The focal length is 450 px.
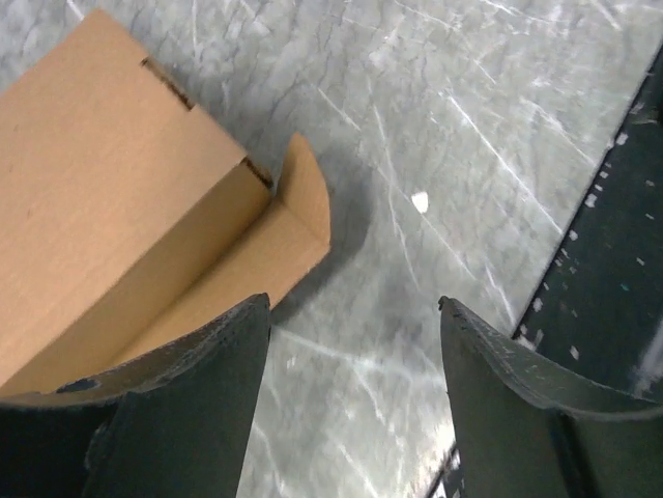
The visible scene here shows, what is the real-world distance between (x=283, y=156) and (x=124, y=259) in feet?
0.305

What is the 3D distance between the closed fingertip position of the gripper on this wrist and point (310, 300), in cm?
7.9

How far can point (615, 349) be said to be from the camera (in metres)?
0.209

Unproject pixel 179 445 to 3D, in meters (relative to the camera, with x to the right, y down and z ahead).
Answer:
(-0.026, 0.034, 0.079)

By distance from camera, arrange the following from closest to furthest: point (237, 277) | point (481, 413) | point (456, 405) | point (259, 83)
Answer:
point (481, 413), point (456, 405), point (237, 277), point (259, 83)

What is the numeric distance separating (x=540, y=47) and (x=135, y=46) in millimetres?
198

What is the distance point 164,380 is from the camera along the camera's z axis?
0.081m

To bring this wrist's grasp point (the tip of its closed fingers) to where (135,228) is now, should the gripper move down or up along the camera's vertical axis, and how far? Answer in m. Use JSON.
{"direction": "up", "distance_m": 0.026}

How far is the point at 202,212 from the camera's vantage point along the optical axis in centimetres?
18.8

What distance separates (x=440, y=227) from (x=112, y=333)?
0.160 meters

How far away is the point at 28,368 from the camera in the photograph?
0.597 feet

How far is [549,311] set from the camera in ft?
0.706

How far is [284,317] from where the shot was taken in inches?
8.88

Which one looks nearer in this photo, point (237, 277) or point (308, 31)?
point (237, 277)

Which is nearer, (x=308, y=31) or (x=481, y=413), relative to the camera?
(x=481, y=413)

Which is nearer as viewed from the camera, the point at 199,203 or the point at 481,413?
the point at 481,413

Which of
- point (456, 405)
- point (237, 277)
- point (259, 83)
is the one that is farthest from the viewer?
point (259, 83)

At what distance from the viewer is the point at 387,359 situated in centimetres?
21.9

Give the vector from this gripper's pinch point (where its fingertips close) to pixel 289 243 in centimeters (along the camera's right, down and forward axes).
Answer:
(-2.7, -2.1, 6.5)

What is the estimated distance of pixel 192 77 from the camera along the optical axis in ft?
0.798

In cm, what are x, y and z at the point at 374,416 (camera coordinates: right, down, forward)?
(2.1, 8.2, 21.7)

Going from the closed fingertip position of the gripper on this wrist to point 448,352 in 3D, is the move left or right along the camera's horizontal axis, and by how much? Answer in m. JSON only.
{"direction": "right", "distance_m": 0.025}

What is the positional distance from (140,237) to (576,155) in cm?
21.2

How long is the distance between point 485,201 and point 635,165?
3.24 inches

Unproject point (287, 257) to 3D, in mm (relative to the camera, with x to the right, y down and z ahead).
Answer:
(-20, 4, 211)

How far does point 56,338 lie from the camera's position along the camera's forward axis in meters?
0.180

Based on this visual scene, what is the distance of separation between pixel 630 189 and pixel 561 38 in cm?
8.9
